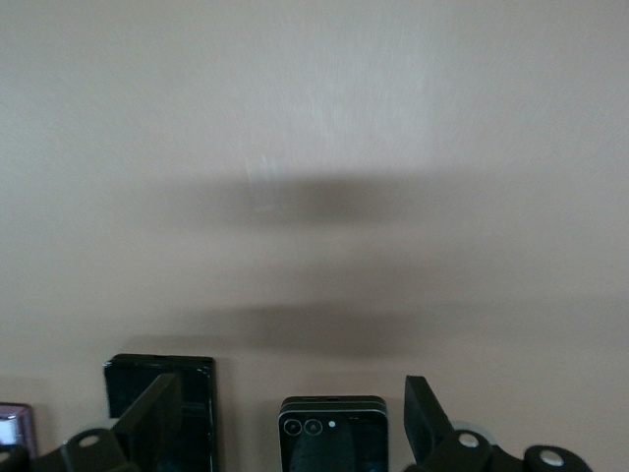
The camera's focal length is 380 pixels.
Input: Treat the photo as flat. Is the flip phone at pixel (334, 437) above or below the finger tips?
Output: below
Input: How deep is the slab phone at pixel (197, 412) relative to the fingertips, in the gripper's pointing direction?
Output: 8.2cm
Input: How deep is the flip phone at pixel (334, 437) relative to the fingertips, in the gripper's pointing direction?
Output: 7.1cm
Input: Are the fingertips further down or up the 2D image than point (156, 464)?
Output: up
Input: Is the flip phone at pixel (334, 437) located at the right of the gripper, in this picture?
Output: yep
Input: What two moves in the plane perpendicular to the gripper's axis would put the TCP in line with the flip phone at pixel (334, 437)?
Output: 2.1cm right, 6.9cm down
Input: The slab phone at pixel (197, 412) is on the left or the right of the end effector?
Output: left
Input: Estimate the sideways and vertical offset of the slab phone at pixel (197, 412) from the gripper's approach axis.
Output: 7.0cm left, 5.9cm down
